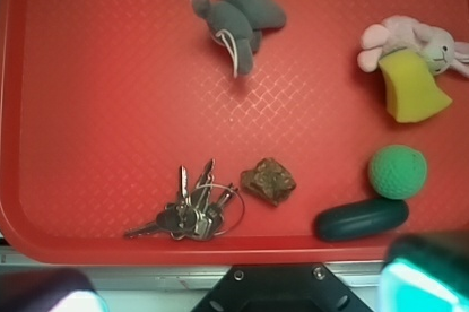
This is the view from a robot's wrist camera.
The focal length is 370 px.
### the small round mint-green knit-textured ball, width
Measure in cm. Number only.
4.2

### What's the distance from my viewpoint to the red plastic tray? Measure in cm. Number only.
31.2

